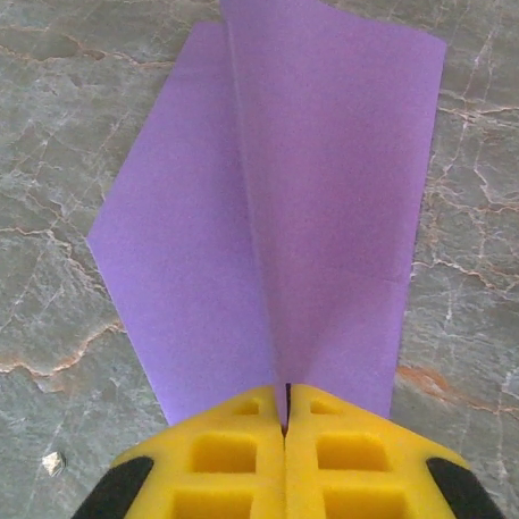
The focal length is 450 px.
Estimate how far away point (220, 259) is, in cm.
12.8
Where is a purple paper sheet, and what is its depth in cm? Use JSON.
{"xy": [252, 235], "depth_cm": 13.0}
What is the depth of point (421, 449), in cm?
6.7
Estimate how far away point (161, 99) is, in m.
0.162
